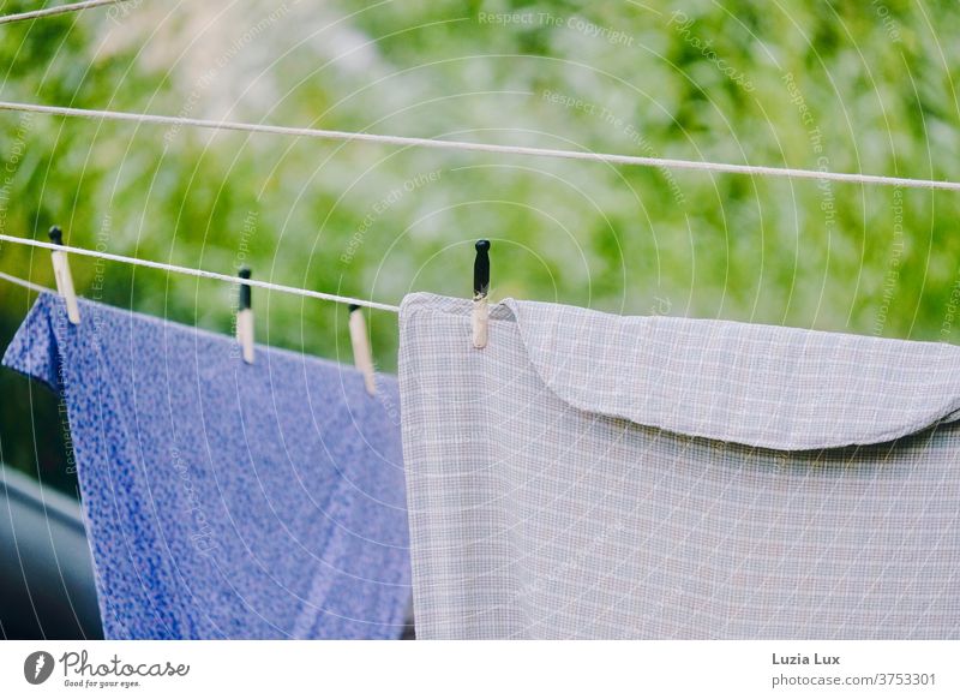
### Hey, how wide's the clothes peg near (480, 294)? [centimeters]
Approximately 1.2 centimeters.

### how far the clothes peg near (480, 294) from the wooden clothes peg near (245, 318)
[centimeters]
Approximately 44.4 centimeters.

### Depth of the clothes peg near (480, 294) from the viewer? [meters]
Approximately 1.296 meters.

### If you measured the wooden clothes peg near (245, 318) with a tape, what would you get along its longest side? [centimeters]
Approximately 11.4 centimeters.

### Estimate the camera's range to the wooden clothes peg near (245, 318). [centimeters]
Approximately 164.0 centimeters.

